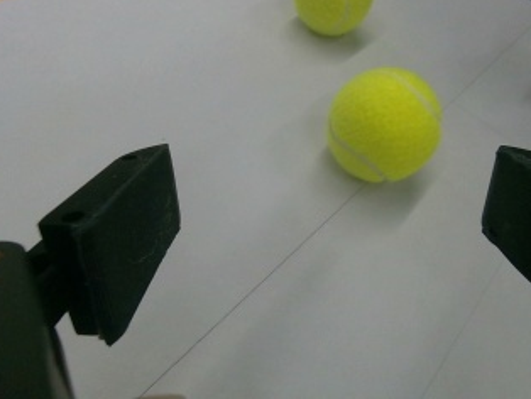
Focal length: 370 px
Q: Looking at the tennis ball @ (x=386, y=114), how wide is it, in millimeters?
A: My estimate is 60 millimeters.
